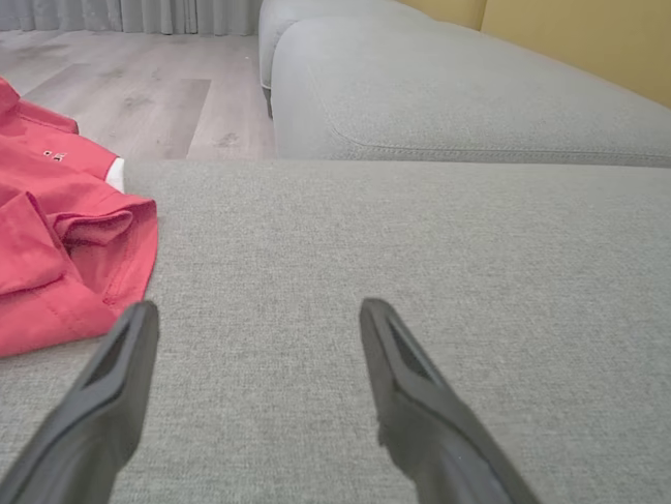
### How far is the point at (282, 34) from me, looking through this camera? Report lengths in inches. No need to be exact. Return JSON.
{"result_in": 63}

### How far is the point at (297, 250) from me, looking through this camera? Report lengths in inches. No need to be exact. Return JSON.
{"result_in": 11}

### How far is the point at (5, 127) from me, looking through this camera? Report lengths in inches. No need to be exact. Return JSON.
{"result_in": 15}

